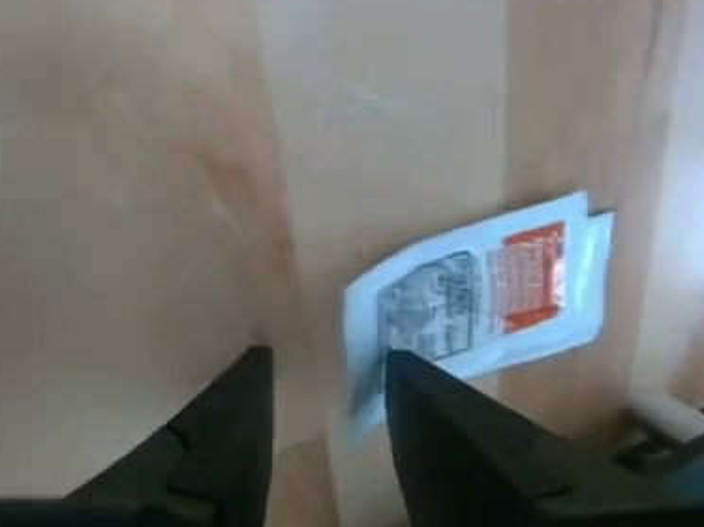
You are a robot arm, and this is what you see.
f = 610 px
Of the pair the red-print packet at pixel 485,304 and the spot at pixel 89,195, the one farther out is the red-print packet at pixel 485,304.
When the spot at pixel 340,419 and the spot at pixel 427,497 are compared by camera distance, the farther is the spot at pixel 340,419.
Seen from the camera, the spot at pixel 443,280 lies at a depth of 5 in.
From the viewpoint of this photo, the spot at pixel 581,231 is 5 in away.
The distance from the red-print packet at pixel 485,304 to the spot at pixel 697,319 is 3 in.
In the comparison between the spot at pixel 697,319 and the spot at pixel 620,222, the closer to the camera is the spot at pixel 620,222.
